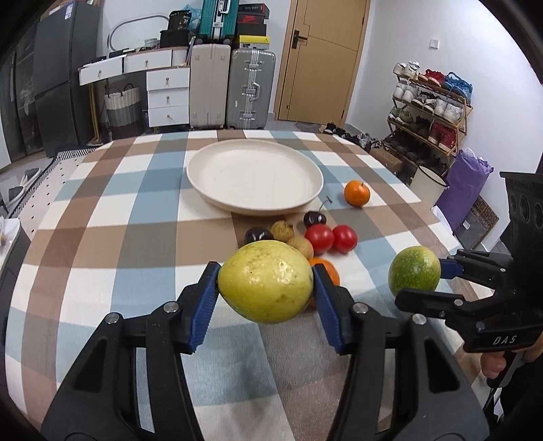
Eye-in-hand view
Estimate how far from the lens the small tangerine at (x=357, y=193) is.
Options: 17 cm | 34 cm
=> 34 cm
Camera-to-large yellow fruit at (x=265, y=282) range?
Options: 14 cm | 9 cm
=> 9 cm
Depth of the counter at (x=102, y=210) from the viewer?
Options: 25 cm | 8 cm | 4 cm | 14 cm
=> 25 cm
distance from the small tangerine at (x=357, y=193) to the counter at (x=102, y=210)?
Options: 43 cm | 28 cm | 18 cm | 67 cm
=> 43 cm
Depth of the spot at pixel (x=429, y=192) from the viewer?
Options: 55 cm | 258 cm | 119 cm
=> 119 cm
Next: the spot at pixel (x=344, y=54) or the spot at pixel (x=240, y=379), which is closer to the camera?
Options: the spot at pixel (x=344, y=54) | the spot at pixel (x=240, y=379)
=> the spot at pixel (x=240, y=379)
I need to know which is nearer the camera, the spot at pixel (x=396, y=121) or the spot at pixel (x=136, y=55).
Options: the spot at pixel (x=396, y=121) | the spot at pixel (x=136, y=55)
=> the spot at pixel (x=136, y=55)
